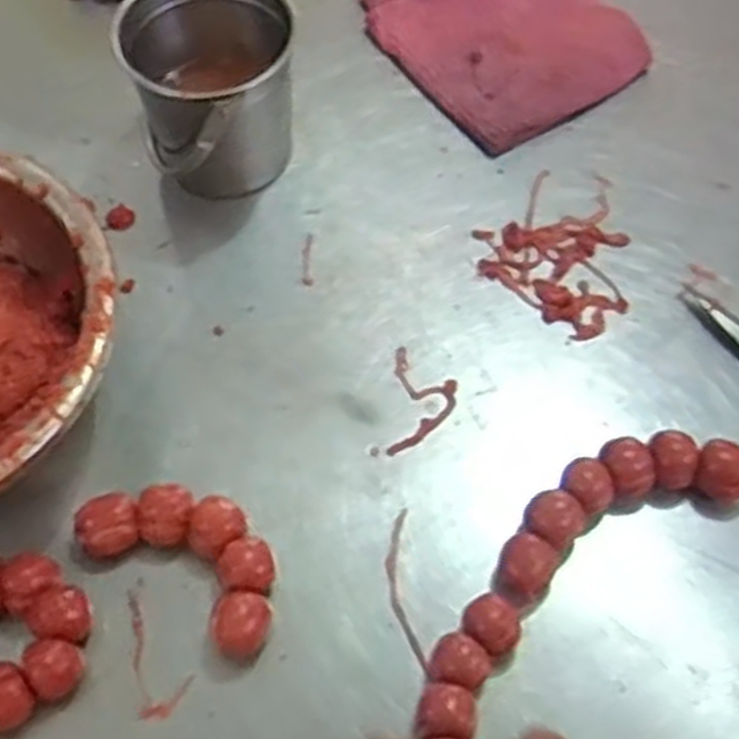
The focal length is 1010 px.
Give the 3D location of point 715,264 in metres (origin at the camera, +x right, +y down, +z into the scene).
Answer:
(0.257, -0.079, 0.755)

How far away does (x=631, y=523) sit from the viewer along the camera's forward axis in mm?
675

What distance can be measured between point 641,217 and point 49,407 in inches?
18.08

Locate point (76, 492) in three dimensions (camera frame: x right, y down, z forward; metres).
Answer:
(-0.197, 0.082, 0.685)

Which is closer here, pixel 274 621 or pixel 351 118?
pixel 274 621

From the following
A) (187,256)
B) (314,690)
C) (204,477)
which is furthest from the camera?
(187,256)

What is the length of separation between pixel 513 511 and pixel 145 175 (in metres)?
0.396

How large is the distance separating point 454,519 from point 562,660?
0.353ft

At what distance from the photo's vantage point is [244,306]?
0.738 m

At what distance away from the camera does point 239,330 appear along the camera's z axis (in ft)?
2.395

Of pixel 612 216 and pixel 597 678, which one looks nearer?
pixel 597 678

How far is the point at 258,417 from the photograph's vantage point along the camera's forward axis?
0.702 metres

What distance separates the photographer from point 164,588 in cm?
65.0

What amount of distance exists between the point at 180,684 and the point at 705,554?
338mm

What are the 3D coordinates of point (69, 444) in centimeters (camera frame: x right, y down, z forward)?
(-20.5, 5.1, 69.3)

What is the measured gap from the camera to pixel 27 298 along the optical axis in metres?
0.722

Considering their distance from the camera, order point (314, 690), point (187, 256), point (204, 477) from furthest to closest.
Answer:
1. point (187, 256)
2. point (204, 477)
3. point (314, 690)

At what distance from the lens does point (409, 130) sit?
82.1 cm

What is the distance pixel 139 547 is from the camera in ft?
2.155

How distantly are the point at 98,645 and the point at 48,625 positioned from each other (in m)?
0.035

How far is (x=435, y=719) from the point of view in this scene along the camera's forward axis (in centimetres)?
59.1

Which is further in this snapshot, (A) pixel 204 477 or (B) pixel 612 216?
(B) pixel 612 216

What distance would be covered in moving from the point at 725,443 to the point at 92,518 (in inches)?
15.95
